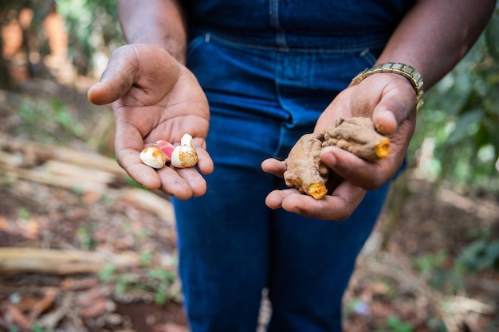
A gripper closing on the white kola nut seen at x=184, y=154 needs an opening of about 2.7 cm.
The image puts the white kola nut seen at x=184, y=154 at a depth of 66.1 cm.
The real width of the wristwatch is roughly 6.8 cm.
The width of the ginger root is 6.3 cm.
